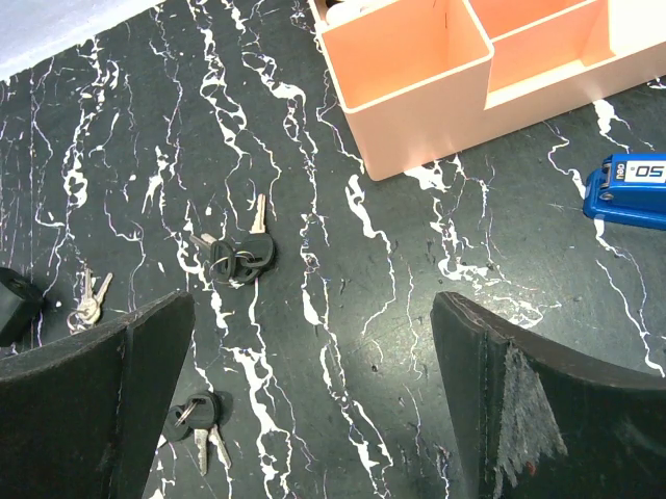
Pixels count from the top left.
**What depth would a depth sensor at the camera report for pixel 70,258?
Options: 35.9cm | 9.8cm | 18.8cm | 68.5cm**
35.9cm

**What depth would a depth sensor at the camera report for pixel 326,301?
Options: 10.1cm | 17.1cm | 28.9cm | 48.8cm**
28.9cm

**What depth would a depth sensor at the camera report for pixel 82,95?
Options: 24.2cm | 41.4cm | 71.1cm**
41.4cm

**What depth would a depth sensor at the camera report for pixel 504,464?
Options: 16.9cm | 9.1cm**
9.1cm

**What depth would a depth sensor at the camera report for pixel 568,182?
Options: 14.9cm | 26.9cm | 8.3cm**
26.9cm

